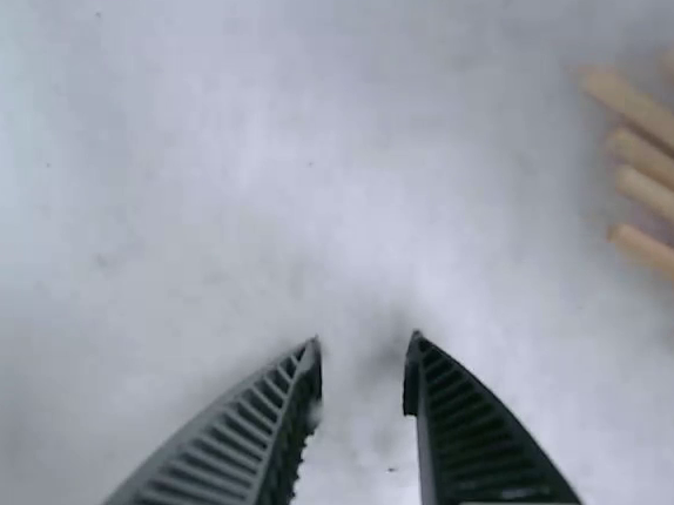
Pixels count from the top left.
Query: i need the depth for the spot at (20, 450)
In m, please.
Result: The depth is 0.165 m.
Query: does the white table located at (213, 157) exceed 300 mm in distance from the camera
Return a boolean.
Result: False
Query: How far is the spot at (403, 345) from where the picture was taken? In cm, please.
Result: I'd estimate 14.3 cm.
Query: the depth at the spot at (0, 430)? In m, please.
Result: Roughly 0.166 m.
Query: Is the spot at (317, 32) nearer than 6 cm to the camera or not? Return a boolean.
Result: False
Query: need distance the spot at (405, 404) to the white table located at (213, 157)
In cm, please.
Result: They're about 8.3 cm apart.
